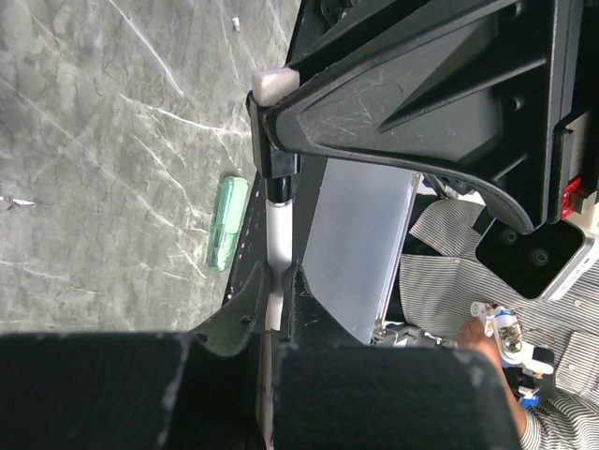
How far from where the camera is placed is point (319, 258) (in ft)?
1.65

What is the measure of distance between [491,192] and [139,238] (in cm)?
22.7

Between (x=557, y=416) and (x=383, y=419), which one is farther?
(x=557, y=416)

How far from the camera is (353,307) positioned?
0.66 meters

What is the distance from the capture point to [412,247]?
1.01 m

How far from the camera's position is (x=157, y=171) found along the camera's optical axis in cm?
26.4

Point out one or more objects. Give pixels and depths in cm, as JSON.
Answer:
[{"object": "white pen", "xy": [279, 225], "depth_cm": 12.8}]

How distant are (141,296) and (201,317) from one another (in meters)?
0.07

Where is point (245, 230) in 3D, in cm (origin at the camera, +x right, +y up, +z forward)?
(-5.1, -0.3, 36.0)

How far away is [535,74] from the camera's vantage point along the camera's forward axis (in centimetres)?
10.5

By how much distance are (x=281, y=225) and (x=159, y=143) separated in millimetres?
171

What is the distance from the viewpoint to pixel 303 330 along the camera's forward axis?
0.08 meters

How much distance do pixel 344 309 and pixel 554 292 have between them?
46.3 centimetres

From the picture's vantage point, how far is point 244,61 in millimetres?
312

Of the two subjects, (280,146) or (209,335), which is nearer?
(209,335)

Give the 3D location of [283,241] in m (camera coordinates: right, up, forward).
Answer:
(-0.005, -0.005, 0.133)

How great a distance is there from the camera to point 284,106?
0.10m

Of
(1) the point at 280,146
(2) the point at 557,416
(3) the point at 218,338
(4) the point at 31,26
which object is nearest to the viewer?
(3) the point at 218,338
